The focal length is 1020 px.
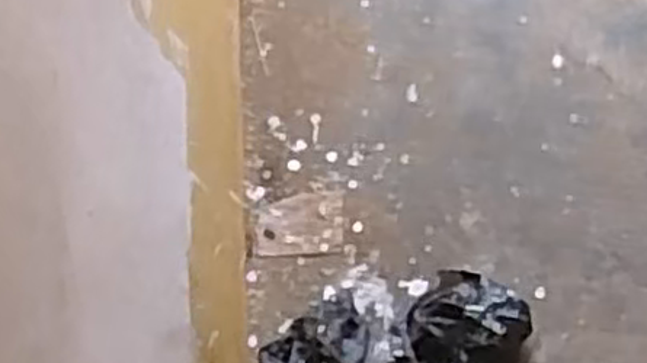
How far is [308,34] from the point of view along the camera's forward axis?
1570 millimetres

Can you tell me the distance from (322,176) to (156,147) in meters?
0.461

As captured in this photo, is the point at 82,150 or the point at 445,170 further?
the point at 445,170

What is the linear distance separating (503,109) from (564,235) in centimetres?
21.3

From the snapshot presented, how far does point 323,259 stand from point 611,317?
1.346 feet

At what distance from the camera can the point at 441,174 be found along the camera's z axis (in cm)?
147.5

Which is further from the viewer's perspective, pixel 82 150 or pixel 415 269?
pixel 415 269

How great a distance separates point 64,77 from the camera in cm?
81.8

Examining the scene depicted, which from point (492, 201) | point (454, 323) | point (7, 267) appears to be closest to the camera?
point (7, 267)

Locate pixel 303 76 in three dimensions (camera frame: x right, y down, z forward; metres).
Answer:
(-0.029, -0.157, 1.548)

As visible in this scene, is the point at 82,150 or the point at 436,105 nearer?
the point at 82,150

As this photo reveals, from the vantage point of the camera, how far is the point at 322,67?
154.9cm

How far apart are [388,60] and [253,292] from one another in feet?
1.326

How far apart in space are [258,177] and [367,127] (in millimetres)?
177

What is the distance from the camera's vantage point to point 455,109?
59.32 inches

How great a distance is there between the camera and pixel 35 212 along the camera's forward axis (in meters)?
0.729

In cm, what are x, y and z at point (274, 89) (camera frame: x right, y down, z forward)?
(-7.2, -13.7, 154.6)

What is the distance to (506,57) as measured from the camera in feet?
4.987

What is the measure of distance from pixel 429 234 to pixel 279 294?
0.748 feet

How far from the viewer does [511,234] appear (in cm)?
143.0

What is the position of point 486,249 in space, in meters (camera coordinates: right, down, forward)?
(0.231, 0.095, 1.427)

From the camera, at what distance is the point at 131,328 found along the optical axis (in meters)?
0.911

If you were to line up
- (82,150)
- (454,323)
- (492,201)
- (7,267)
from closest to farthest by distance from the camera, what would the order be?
(7,267) → (82,150) → (454,323) → (492,201)
